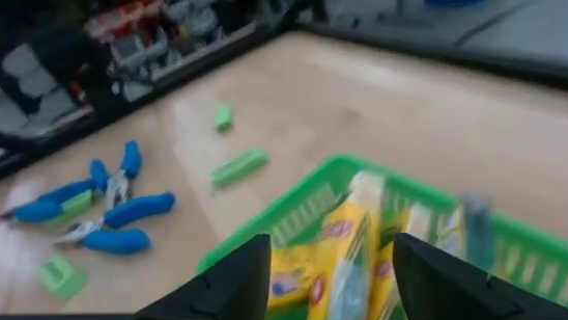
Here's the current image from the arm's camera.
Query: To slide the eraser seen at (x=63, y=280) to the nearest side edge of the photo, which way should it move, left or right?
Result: left
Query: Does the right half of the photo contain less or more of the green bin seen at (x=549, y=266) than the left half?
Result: more
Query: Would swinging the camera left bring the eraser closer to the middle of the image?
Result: yes
